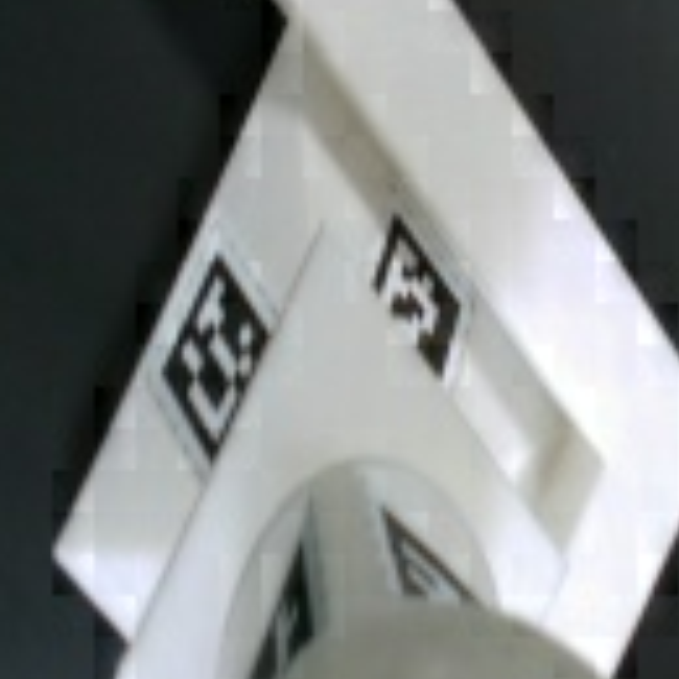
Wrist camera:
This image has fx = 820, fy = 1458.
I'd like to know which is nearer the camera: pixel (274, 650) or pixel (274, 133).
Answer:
The nearer one is pixel (274, 650).
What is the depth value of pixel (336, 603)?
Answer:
Approximately 0.094 m.
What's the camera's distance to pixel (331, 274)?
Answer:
Pixel (331, 274) sits about 0.135 m away.
